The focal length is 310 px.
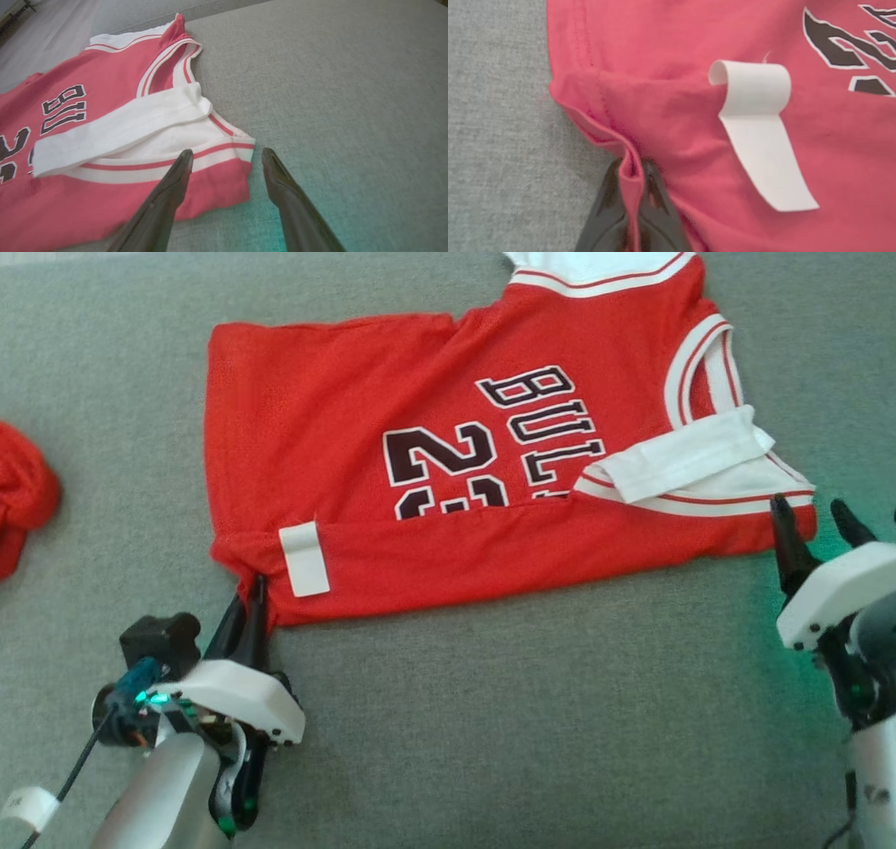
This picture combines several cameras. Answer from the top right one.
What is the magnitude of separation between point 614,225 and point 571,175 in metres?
0.025

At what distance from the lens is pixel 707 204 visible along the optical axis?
0.319 feet

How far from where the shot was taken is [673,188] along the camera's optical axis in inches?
3.91

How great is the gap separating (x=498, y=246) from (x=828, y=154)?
115 mm

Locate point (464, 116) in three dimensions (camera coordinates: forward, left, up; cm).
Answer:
(9.0, 6.6, 0.3)

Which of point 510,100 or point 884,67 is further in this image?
point 884,67

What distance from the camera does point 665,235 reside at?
7.3cm

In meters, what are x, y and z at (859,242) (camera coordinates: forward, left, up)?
(0.104, -0.061, -0.038)

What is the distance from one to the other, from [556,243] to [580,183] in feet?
0.062

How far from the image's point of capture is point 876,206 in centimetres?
11.4

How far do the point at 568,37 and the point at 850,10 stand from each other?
0.197 m

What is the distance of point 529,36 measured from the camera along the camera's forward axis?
0.392 feet

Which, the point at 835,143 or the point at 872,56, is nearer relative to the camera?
the point at 835,143

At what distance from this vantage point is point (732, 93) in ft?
0.343

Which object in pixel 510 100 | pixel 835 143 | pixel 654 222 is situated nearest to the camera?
pixel 654 222

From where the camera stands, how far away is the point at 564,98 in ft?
0.322

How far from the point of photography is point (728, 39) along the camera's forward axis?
15.1 centimetres

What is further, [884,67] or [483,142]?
[884,67]

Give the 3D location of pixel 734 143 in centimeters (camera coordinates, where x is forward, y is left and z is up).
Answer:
(10.4, -2.0, -0.6)

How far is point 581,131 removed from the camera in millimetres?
97

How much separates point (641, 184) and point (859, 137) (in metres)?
0.092

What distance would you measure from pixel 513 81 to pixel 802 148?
10.8 centimetres

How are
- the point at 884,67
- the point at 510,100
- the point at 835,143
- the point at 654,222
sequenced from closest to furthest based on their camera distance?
the point at 654,222
the point at 510,100
the point at 835,143
the point at 884,67
